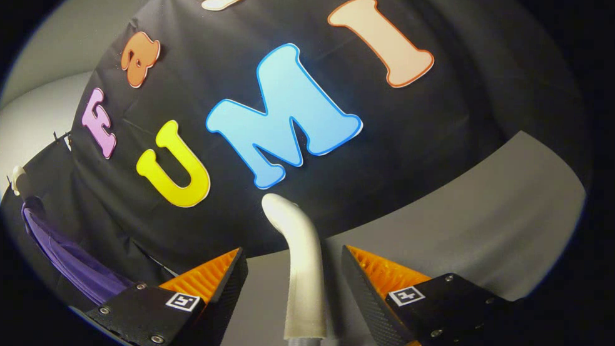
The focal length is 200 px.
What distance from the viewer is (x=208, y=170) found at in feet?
1.900

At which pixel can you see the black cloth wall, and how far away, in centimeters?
[446, 136], 47.4 centimeters

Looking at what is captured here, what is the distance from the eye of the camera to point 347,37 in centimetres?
39.0

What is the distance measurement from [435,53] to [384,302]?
2.006 ft

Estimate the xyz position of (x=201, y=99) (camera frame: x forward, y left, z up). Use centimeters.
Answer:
(48.8, 29.7, 23.8)

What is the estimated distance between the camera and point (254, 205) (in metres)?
0.615

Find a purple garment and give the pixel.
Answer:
(71,258)

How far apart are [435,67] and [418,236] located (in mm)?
492

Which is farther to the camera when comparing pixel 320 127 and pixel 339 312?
pixel 320 127

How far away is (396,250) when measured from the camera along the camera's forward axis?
201 mm

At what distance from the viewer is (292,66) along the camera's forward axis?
437mm

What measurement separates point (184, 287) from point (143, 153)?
0.742m

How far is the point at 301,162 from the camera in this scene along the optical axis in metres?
0.542

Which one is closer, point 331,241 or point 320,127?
point 331,241

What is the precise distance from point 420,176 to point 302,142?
35.4 cm

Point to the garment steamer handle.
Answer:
[303, 267]

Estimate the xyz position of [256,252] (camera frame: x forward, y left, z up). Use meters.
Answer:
(0.696, 0.182, -0.342)

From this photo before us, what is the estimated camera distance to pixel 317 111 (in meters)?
0.481

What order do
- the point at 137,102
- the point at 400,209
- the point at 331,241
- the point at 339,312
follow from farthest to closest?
1. the point at 137,102
2. the point at 331,241
3. the point at 400,209
4. the point at 339,312

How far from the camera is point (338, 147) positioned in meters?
0.517
